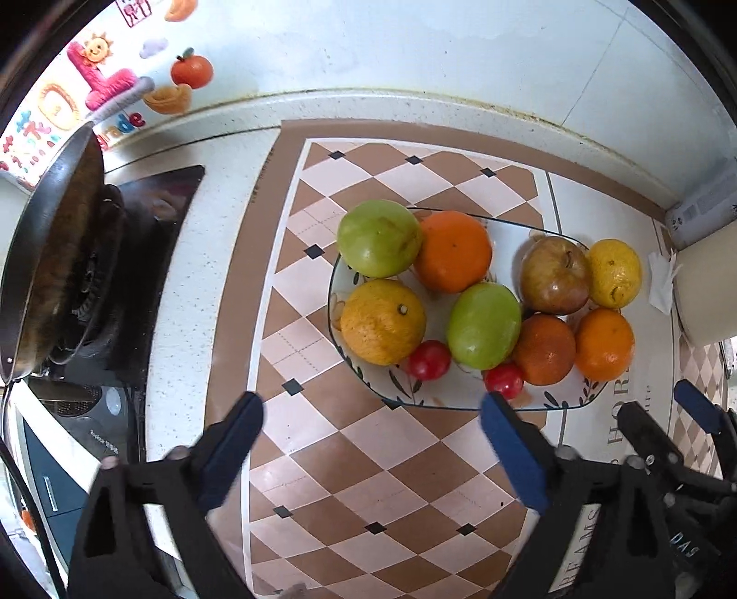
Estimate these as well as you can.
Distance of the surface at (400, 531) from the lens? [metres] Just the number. 0.192
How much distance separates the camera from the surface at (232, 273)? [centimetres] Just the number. 24.6
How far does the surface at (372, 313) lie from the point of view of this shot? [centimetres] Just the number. 17.1
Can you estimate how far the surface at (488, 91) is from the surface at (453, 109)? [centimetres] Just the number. 4.8
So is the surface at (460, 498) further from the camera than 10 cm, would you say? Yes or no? yes
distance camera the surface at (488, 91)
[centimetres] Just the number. 21.8
